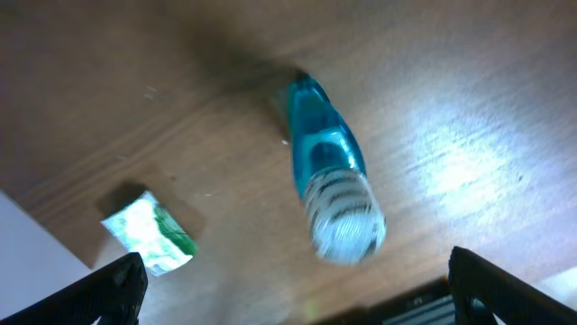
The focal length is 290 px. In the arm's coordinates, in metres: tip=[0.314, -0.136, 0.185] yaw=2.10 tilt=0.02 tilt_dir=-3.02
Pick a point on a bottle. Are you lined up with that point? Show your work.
Bottle: pixel (347, 224)
Spot straight below the gripper: (285, 116)
Gap right in the image ~ 0.025 m
Gap up in the image ~ 0.001 m
Image right, in the arm's axes = (cos(yaw), sin(yaw)) = (cos(2.10), sin(2.10)) = (-0.505, 0.863)
Image up, in the arm's axes = (-sin(yaw), cos(yaw)) = (-0.863, -0.505)
Move = gap right * image right + gap up * image up = 0.025 * (-0.505, 0.863) + 0.001 * (-0.863, -0.505) = (-0.013, 0.021) m
New position = tip + move = (0.314, -0.136) + (-0.013, 0.021) = (0.301, -0.115) m
Length of the move = sqrt((-0.013)**2 + 0.021**2) = 0.025 m
Lined up (within 0.02 m)? 0.025 >= 0.02, so no
